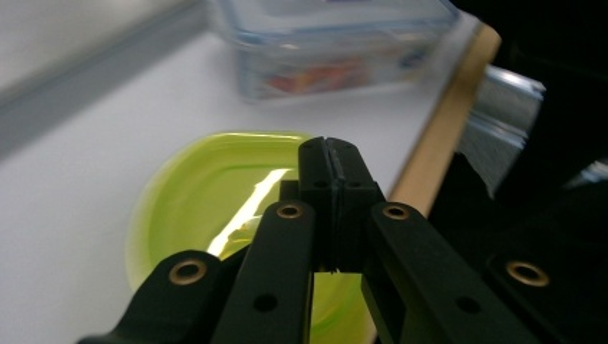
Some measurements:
Q1. How far is the point at column 489, row 326 from the point at column 400, row 317, in mm? Leave out the unit.
A1. 24

Q2. Which one is closer up, the green lid at column 208, row 187 or the point at column 9, row 113?
A2. green lid at column 208, row 187

Q3. If you stretched a string from the green lid at column 208, row 187 straight to the point at column 7, row 99, how long would it be, in mm? Leave out the unit.
A3. 177

